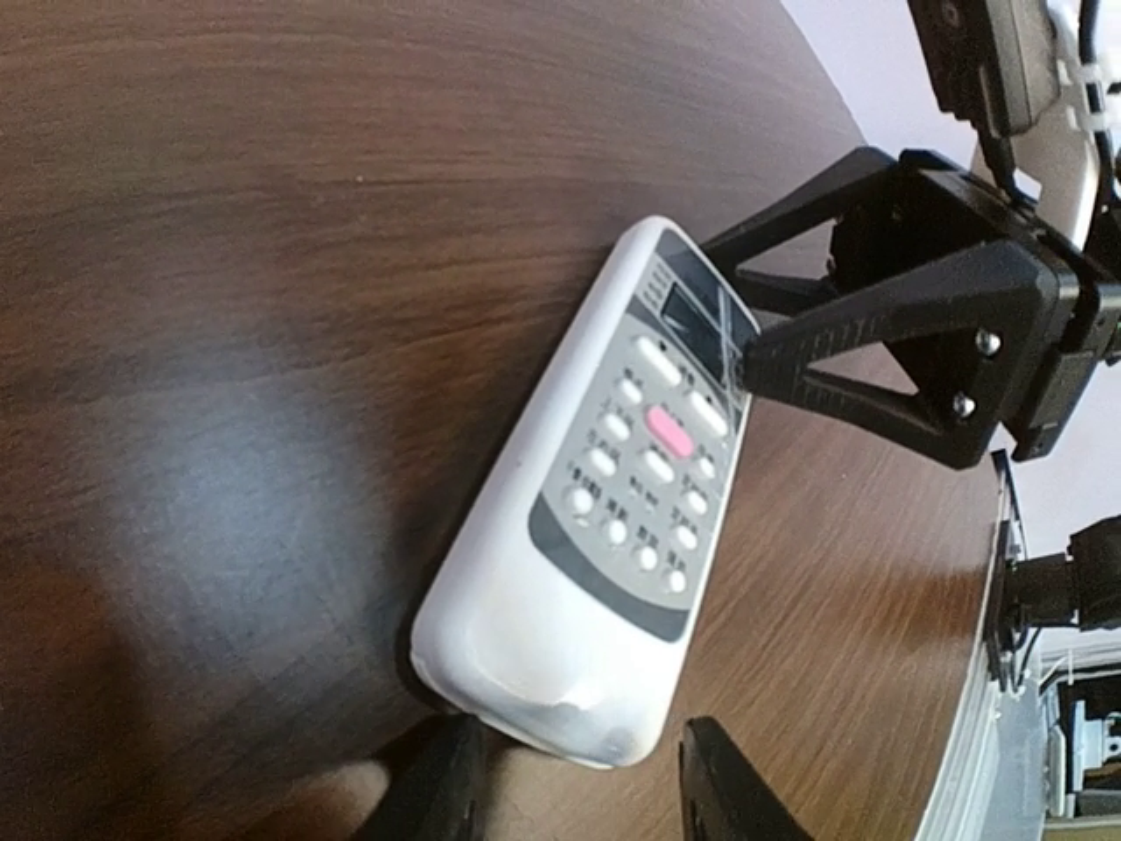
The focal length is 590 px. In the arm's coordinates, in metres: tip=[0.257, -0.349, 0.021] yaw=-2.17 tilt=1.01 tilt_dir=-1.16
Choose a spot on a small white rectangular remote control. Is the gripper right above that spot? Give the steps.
Small white rectangular remote control: at (557, 614)
Spot straight below the gripper: (581, 743)
Gap right in the image ~ -0.007 m
Gap up in the image ~ 0.023 m
Image right, in the arm's axes = (cos(yaw), sin(yaw)) = (cos(-2.17), sin(-2.17)) = (-0.564, -0.826)
Image up, in the arm's axes = (-sin(yaw), cos(yaw)) = (0.826, -0.564)
Move = gap right * image right + gap up * image up = -0.007 * (-0.564, -0.826) + 0.023 * (0.826, -0.564) = (0.023, -0.007) m
Goal = tip + move = (0.257, -0.349) + (0.023, -0.007) = (0.280, -0.356) m
Length of the move = sqrt(0.023**2 + (-0.007)**2) = 0.024 m
Lined up (within 0.02 m)? 0.024 >= 0.02, so no
